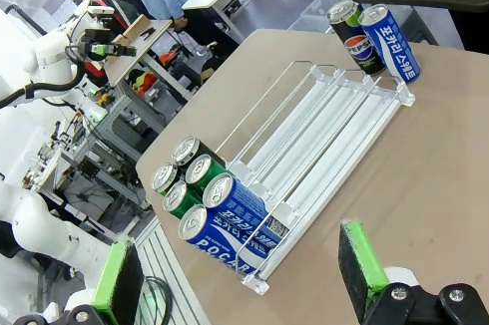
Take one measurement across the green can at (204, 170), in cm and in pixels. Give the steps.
Real span: about 5.4 cm
Endpoints: (189, 186), (215, 160)
Span in pixels = sqrt((215 - 189)^2 + (186 - 160)^2) = 37 px
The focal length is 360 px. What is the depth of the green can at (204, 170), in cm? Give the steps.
Depth = focal length * real span / span in pixels = 360 * 5.4 / 37 = 52.5 cm
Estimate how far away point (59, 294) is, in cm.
284.5
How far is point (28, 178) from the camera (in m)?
2.304
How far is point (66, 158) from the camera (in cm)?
260.8
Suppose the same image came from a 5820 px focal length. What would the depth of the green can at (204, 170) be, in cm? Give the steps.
Depth = focal length * real span / span in pixels = 5820 * 5.4 / 37 = 849.4 cm
